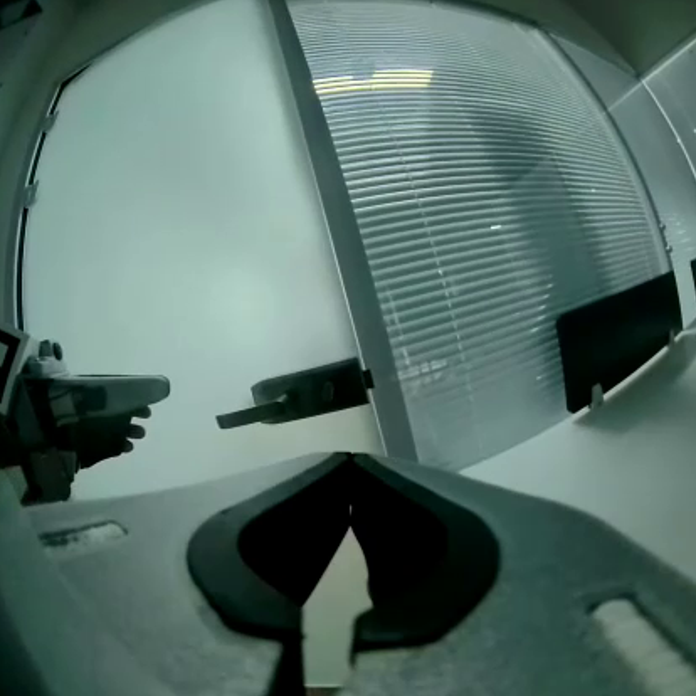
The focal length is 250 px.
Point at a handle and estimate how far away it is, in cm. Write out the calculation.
Pixel: (301, 389)
Edge pixels: (287, 375), (298, 419)
Apparent size = sqrt((298 - 287)^2 + (419 - 375)^2) = 45 px
Physical size ≈ 6.8 cm
Distance from the camera = focal length * physical size / apparent size = 250 * 6.8 / 45 = 37.8 cm
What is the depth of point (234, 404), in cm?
43.6
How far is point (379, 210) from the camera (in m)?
0.480
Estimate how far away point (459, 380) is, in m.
0.474
